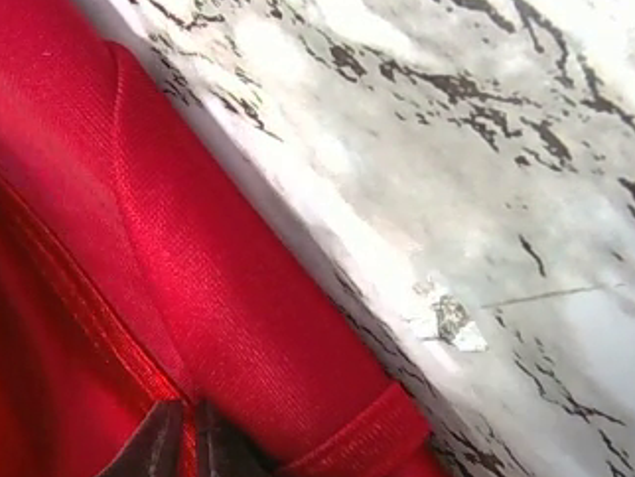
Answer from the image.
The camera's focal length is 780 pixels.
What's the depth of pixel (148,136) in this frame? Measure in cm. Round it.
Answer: 11 cm.
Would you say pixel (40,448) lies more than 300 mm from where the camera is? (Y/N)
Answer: N.
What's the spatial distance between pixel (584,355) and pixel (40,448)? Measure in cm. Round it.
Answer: 12 cm.
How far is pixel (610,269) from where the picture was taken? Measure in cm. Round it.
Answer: 8 cm.
